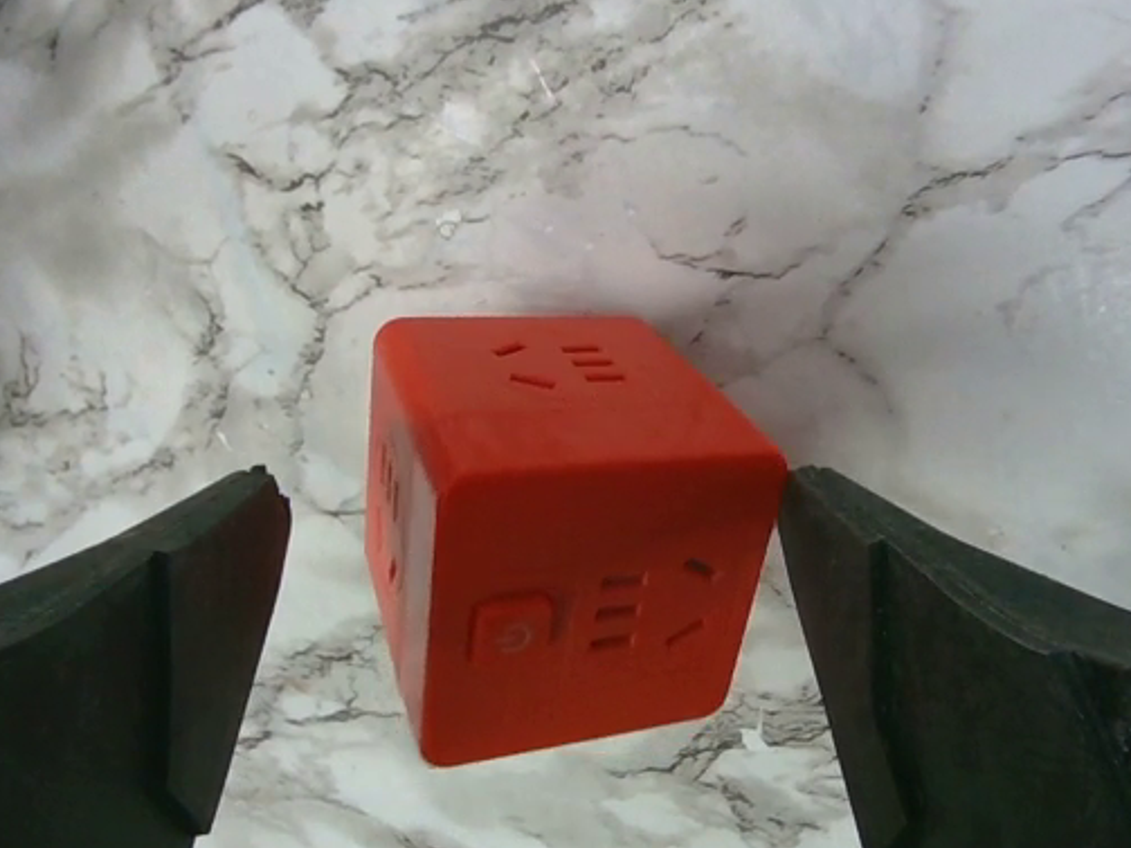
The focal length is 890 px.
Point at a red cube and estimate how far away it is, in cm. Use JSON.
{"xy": [563, 531], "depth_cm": 13.0}
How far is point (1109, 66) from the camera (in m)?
0.146
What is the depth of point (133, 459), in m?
0.269
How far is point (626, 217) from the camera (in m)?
0.186
